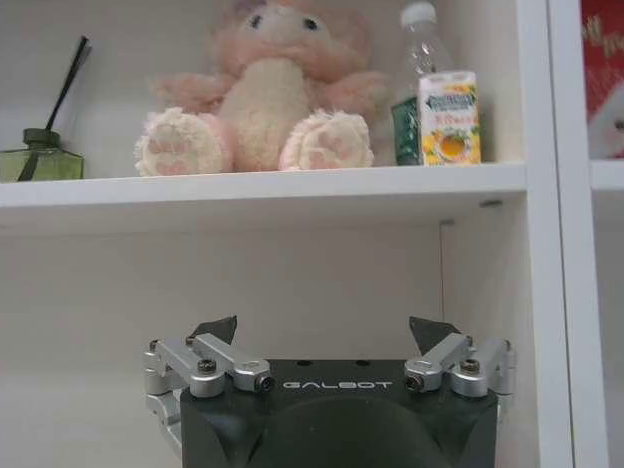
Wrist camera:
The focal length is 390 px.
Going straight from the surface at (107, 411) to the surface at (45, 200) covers 0.345m.
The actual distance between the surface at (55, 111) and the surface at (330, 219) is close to 0.408m.
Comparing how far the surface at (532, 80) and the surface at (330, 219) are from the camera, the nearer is the surface at (532, 80).
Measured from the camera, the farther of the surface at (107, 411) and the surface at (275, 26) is the surface at (107, 411).
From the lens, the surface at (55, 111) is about 0.508m away.
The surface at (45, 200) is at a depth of 0.271m.
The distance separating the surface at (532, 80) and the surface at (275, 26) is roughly 0.262m.
